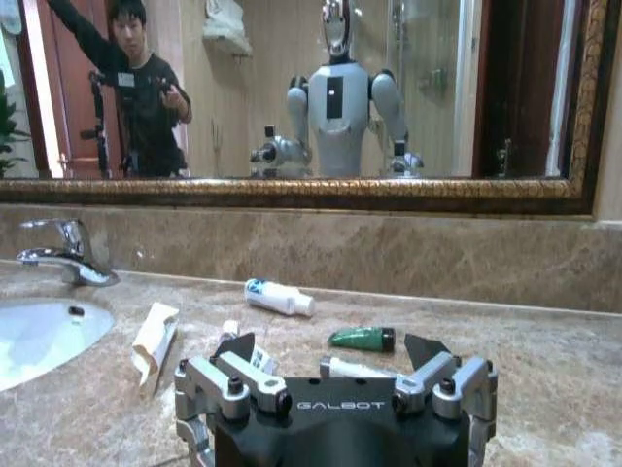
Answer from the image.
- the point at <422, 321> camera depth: 530 mm
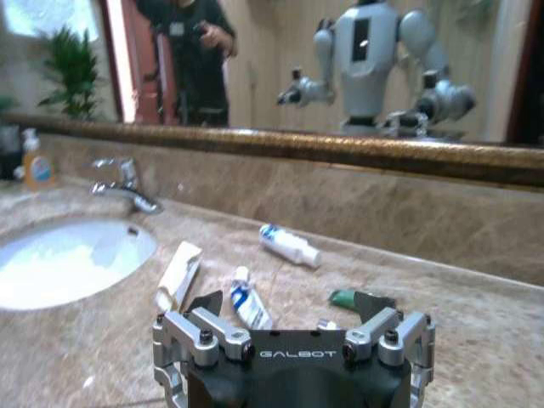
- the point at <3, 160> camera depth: 1080 mm
